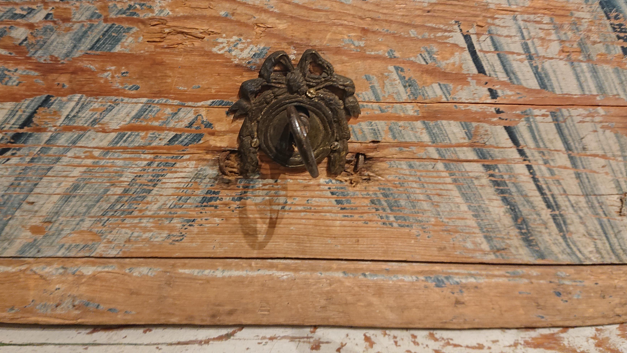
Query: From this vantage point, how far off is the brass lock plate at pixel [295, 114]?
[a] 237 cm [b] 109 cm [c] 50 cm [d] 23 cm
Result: [d]
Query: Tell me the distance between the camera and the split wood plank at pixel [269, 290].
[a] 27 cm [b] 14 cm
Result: [a]
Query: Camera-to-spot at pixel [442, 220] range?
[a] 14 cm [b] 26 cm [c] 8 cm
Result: [b]
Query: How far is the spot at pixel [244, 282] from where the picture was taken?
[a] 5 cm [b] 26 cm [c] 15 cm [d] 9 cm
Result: [b]
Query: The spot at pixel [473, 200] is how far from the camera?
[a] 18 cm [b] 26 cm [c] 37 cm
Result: [b]
